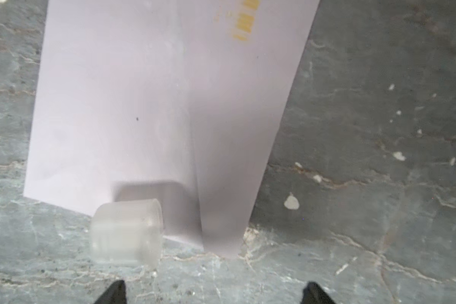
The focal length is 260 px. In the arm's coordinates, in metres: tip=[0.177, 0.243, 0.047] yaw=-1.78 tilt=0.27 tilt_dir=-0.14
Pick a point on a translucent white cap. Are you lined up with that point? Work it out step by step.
Translucent white cap: at (126, 227)
Going straight down, the gripper lands at: (214, 238)
Offset right in the picture ≈ -0.043 m
Offset up in the picture ≈ 0.008 m
Picture right, in the arm's axes = (cos(yaw), sin(yaw)) = (cos(-1.78), sin(-1.78)) = (-0.208, -0.978)
Picture up, in the arm's axes = (-sin(yaw), cos(yaw)) = (0.978, -0.208)
Move = offset right × picture right + offset up × picture up = -0.043 × (-0.208, -0.978) + 0.008 × (0.978, -0.208) = (0.017, 0.040) m
Target = tip + move = (0.177, 0.243) + (0.017, 0.040) = (0.194, 0.283) m
Distance to move = √(0.017² + 0.040²) = 0.043 m
Lined up (within 0.02 m)? 0.043 ≥ 0.02, so no
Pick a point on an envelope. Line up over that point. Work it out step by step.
Envelope: at (184, 3)
Going straight down, the gripper lands at: (214, 238)
Offset right in the picture ≈ -0.012 m
Offset up in the picture ≈ 0.102 m
Picture right, in the arm's axes = (cos(yaw), sin(yaw)) = (cos(-1.78), sin(-1.78)) = (-0.208, -0.978)
Picture up, in the arm's axes = (-sin(yaw), cos(yaw)) = (0.978, -0.208)
Move = offset right × picture right + offset up × picture up = -0.012 × (-0.208, -0.978) + 0.102 × (0.978, -0.208) = (0.102, -0.009) m
Target = tip + move = (0.177, 0.243) + (0.102, -0.009) = (0.279, 0.234) m
Distance to move = √(0.102² + (-0.009)²) = 0.102 m
Lined up already (within 0.02 m)? 0.102 ≥ 0.02, so no
